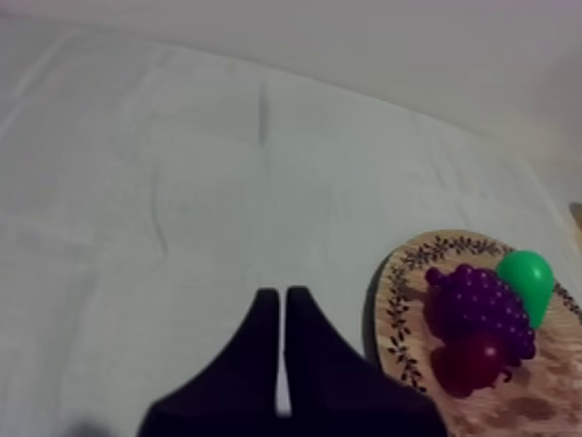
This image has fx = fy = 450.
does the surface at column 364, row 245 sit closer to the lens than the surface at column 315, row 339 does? Nope.
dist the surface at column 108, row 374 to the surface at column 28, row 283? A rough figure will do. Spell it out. Ten centimetres.
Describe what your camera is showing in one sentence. A dark two-fingered gripper reaches over a pale, slightly creased surface, with a round, leaf-patterned plate holding purple grapes, a red fruit and a bright green object at the right.
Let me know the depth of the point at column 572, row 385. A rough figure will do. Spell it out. Thirty-five centimetres.
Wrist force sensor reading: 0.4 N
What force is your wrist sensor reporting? 0.4 N
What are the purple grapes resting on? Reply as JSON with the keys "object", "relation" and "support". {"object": "purple grapes", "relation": "on", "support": "round patterned plate"}
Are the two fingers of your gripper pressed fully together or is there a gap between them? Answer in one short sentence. There is a narrow gap between the fingers.
